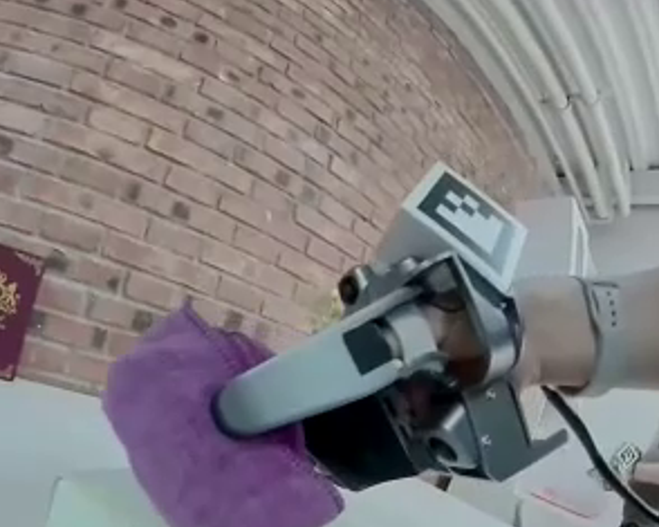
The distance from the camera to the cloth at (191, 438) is 11.5 centimeters.
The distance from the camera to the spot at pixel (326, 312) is 55.8 centimeters.
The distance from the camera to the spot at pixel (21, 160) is 44.9 centimeters.
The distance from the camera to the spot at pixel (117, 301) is 54.1 centimeters.
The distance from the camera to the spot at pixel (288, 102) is 87.3 centimeters.
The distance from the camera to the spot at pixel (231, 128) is 75.5 centimeters.
